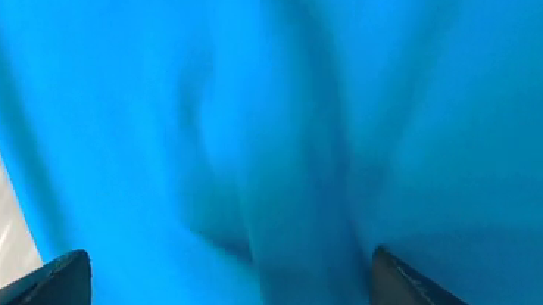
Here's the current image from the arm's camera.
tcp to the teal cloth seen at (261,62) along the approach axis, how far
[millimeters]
30 millimeters
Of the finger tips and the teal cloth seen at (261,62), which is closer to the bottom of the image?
The finger tips
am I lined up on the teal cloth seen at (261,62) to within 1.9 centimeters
No
